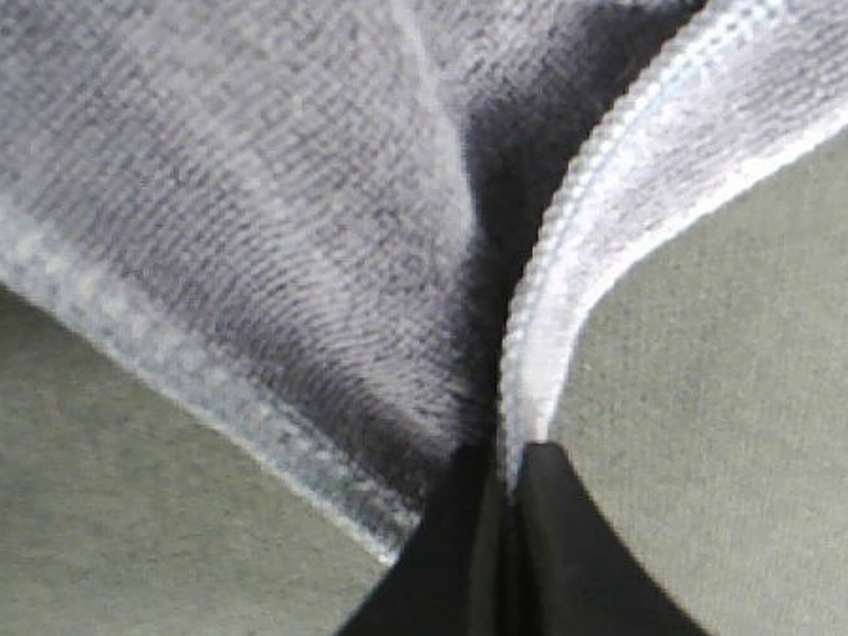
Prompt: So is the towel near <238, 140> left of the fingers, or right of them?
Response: Left.

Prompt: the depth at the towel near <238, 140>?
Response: 10.5 cm.

